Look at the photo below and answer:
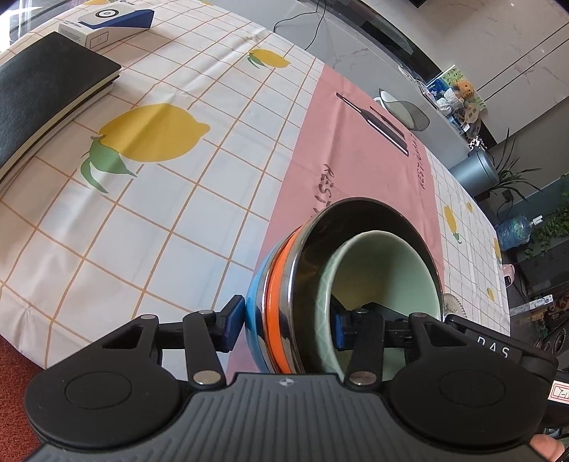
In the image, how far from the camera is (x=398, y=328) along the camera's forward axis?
3.67 inches

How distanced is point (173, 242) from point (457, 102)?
5.817ft

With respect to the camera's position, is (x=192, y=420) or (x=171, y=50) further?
(x=171, y=50)

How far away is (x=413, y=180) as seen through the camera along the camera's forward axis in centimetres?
41.6

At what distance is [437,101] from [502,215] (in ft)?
4.966

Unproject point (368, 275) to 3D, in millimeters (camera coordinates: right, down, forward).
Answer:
(53, 24, 162)

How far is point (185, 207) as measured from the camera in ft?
0.641

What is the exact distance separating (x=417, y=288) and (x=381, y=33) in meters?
1.705

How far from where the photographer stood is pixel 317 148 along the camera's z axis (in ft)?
0.997

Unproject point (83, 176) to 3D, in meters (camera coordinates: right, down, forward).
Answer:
(-0.155, -0.047, 0.157)

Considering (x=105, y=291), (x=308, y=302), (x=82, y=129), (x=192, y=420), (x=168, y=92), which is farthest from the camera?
(x=168, y=92)

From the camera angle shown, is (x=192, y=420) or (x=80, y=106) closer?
(x=192, y=420)

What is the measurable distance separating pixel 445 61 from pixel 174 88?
1721 millimetres

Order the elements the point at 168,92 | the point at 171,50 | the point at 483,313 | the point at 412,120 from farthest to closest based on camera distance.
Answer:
the point at 412,120 → the point at 483,313 → the point at 171,50 → the point at 168,92

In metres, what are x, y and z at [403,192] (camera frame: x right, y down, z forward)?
(0.181, -0.069, 0.375)

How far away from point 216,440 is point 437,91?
1.909 m

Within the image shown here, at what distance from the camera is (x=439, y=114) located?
1.271 metres

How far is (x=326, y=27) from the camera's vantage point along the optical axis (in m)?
1.035

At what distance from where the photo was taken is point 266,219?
23.0cm

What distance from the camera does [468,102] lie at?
4.127 ft

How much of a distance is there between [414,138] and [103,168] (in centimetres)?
57.4

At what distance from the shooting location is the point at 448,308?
1.013 feet

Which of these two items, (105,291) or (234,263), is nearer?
(105,291)
